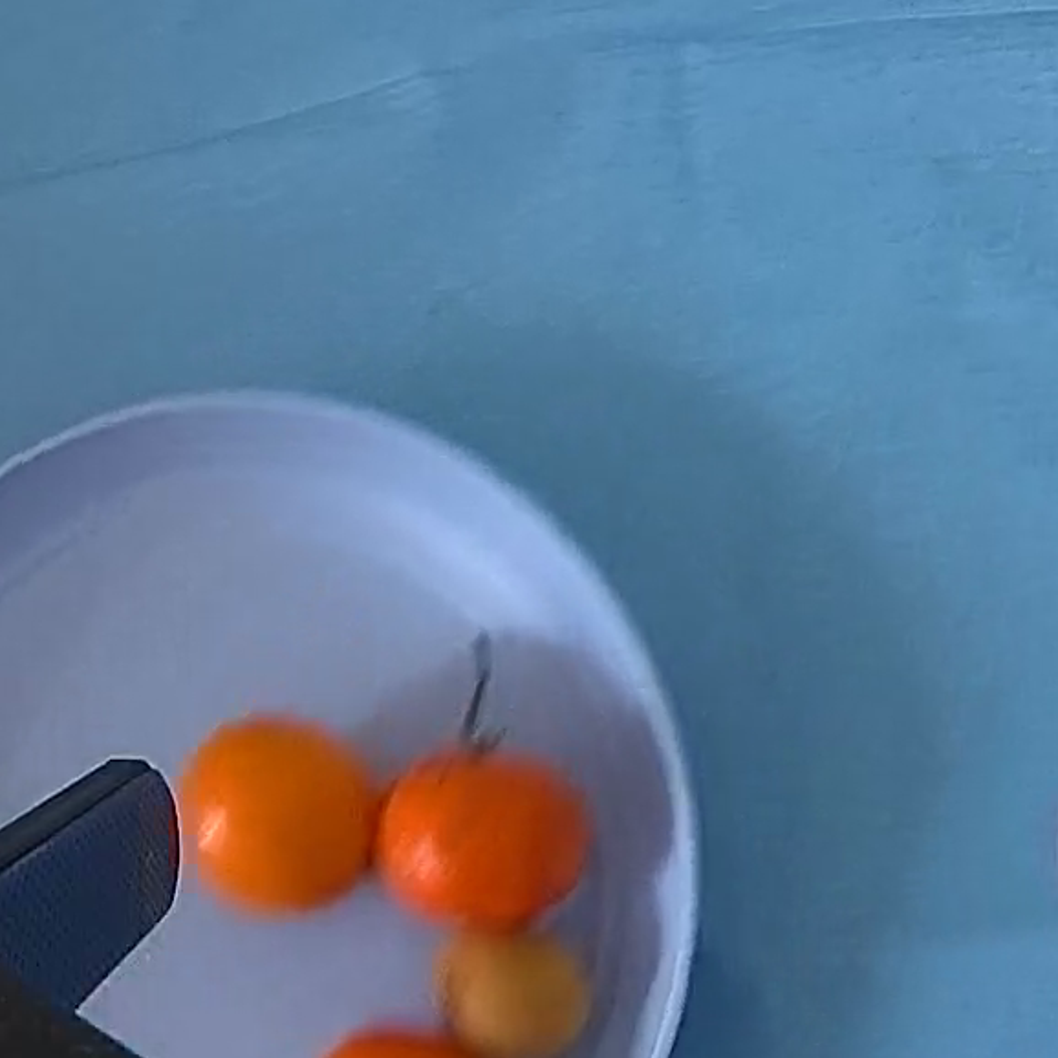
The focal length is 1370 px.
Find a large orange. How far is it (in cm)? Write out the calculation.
Position in the image: (478, 830)
Edges: (381, 821), (585, 856)
Apparent size = √((585 − 381)² + (856 − 821)²) = 207 px
Physical size ≈ 3.6 cm
Distance = focal length × physical size / apparent size = 1370 × 3.6 / 207 = 23.8 cm
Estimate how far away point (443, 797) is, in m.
0.228
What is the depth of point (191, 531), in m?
0.277
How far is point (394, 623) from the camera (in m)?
0.266
